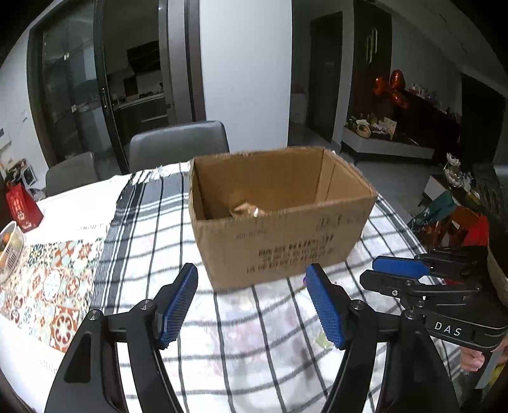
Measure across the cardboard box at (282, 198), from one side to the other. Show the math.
Actual size ≈ 20.2 cm
Edge pixels: (275, 150), (294, 275)
Size in pixels = √((294 − 275)² + (275 − 150)²) = 126 px
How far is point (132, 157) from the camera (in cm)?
59.4
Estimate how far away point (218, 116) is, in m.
1.205
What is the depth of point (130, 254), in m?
0.334
